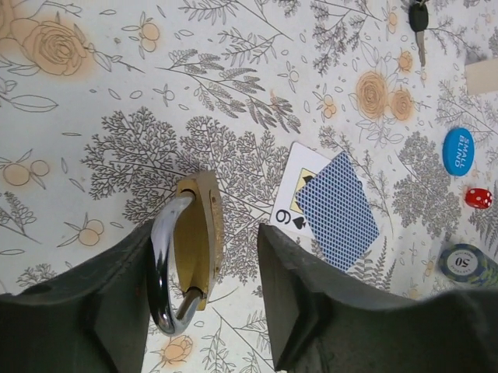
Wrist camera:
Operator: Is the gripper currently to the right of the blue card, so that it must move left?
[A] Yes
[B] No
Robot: B
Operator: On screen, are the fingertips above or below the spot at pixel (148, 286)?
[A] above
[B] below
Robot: A
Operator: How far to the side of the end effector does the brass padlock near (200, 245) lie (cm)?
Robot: 0.6 cm left
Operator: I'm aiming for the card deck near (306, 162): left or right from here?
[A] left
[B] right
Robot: B
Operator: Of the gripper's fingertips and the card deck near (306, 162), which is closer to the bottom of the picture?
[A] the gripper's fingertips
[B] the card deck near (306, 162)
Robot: A
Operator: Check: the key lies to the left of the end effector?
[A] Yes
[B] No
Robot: B
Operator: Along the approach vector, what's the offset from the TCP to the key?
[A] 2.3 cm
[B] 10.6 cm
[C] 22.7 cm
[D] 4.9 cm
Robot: C
